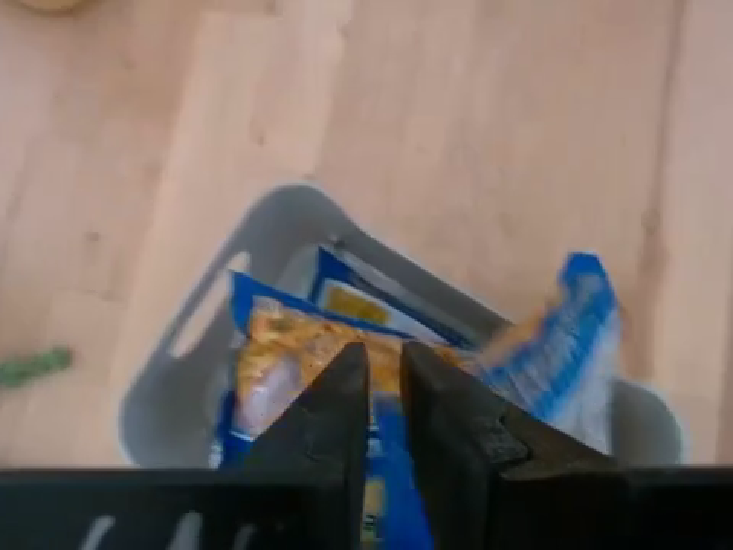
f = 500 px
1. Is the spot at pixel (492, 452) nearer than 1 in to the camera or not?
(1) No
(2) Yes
(1) No
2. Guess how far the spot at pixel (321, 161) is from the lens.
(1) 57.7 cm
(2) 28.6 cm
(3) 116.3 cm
(2) 28.6 cm
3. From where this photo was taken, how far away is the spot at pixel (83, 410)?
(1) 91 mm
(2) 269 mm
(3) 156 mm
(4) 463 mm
(2) 269 mm
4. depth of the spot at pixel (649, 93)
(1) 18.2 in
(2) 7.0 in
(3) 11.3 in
(3) 11.3 in
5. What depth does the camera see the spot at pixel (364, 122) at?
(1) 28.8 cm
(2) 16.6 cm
(1) 28.8 cm
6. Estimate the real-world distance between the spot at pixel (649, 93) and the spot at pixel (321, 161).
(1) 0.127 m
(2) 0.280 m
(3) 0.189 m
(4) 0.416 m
(3) 0.189 m
